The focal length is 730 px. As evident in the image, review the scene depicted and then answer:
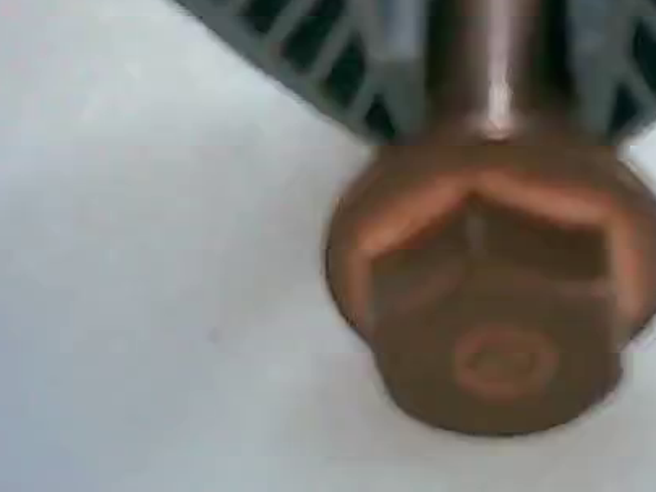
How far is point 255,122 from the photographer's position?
0.11 m

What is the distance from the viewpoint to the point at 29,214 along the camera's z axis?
129 millimetres

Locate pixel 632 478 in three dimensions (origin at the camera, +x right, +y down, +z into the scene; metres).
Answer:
(0.052, 0.040, 0.127)

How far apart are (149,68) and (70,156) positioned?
2.3cm

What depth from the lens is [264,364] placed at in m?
0.13

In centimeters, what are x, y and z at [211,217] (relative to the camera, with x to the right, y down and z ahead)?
(-1.9, -0.5, 12.1)

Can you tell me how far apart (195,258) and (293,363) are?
26 millimetres

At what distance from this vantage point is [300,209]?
4.58 inches

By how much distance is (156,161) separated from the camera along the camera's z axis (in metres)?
0.12

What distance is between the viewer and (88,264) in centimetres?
13.2

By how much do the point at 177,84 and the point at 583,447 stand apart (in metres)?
0.09

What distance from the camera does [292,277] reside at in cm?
12.3

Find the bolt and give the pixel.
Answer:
(496, 309)

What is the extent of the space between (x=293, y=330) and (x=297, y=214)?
0.91 inches

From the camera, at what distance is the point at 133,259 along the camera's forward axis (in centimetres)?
12.9
